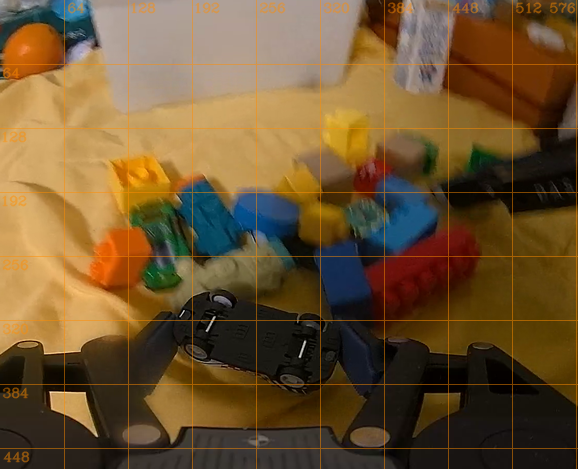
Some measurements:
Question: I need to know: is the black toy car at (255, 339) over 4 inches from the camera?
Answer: yes

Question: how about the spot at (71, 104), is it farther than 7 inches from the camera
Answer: yes

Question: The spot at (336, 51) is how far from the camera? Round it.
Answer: 14 inches

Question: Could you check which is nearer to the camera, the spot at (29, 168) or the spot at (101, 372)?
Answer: the spot at (101, 372)

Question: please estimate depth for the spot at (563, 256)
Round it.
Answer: 9 inches

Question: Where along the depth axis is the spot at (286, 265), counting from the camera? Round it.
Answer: 7 inches

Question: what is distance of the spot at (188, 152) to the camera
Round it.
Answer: 11 inches

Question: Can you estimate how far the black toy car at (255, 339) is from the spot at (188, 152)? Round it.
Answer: 7 inches

